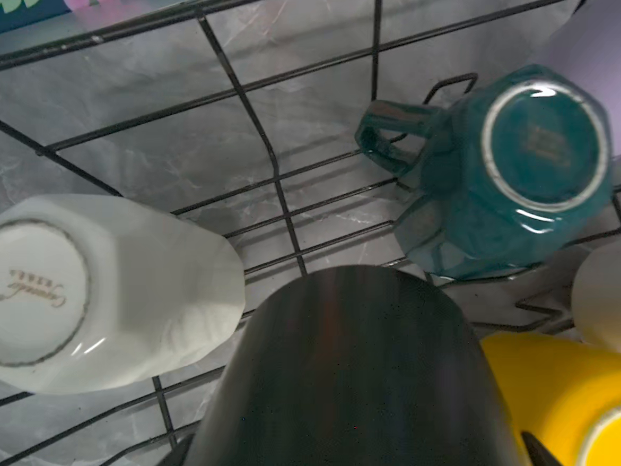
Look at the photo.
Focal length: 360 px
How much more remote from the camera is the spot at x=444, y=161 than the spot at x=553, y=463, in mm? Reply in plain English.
Behind the spot at x=553, y=463, at a greater camera distance, sits the spot at x=444, y=161, by 70 millimeters.
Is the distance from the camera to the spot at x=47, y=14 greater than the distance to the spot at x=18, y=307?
Yep
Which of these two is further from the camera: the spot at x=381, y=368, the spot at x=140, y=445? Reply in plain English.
Ranking the spot at x=381, y=368 and the spot at x=140, y=445 by depth, the farther comes out as the spot at x=140, y=445.
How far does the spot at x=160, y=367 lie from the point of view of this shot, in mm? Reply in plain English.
Looking through the camera, the spot at x=160, y=367 is about 169 millimeters away.
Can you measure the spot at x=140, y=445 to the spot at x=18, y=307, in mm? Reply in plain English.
distance from the spot at x=140, y=445 to the spot at x=18, y=307 is roughly 167 millimeters
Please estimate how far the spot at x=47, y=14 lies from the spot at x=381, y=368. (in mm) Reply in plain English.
A string stretched from the spot at x=47, y=14 to the spot at x=381, y=368 would measure 386 millimeters.
